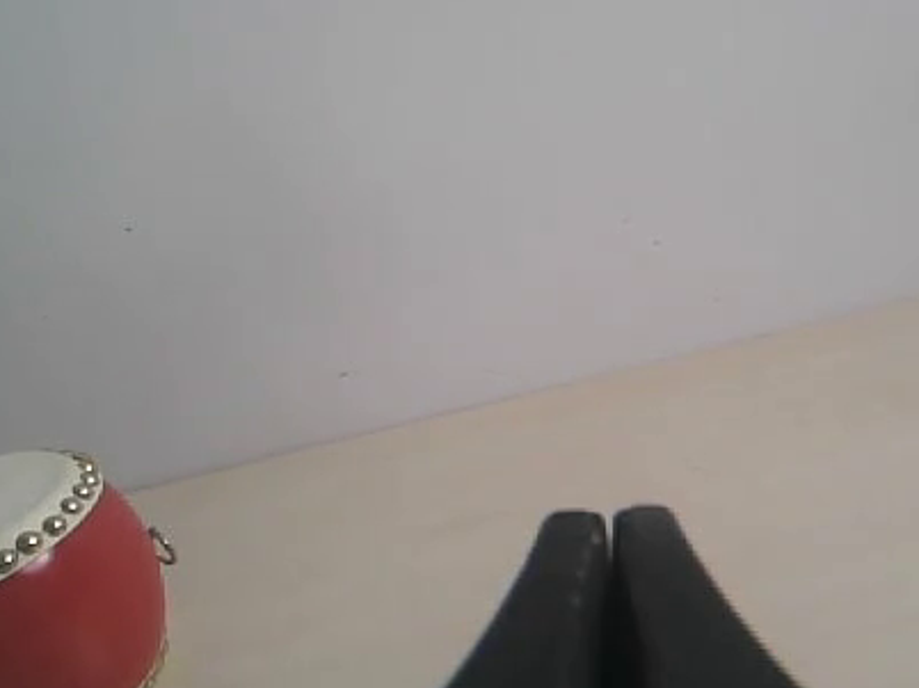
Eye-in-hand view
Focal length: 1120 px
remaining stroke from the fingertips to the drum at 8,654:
26.9 cm.
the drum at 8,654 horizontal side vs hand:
Left.
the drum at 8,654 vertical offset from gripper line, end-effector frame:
Down 22.0 cm.
